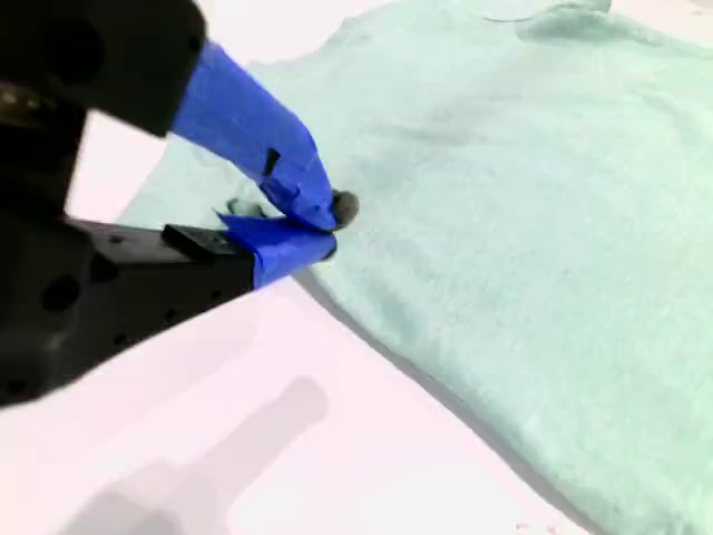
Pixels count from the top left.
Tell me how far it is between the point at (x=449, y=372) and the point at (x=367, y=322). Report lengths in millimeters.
28 millimeters

